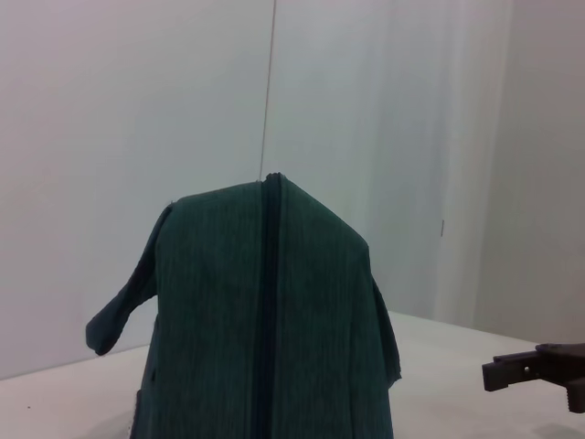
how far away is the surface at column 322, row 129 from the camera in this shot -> approx. 85 centimetres
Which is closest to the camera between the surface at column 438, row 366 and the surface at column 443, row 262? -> the surface at column 438, row 366
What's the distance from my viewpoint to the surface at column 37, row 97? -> approx. 49 centimetres
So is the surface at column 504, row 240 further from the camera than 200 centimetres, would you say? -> no
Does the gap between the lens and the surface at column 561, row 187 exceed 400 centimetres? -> no
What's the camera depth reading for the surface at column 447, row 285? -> approx. 136 centimetres
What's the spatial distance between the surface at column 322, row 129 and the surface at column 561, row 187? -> approx. 86 centimetres
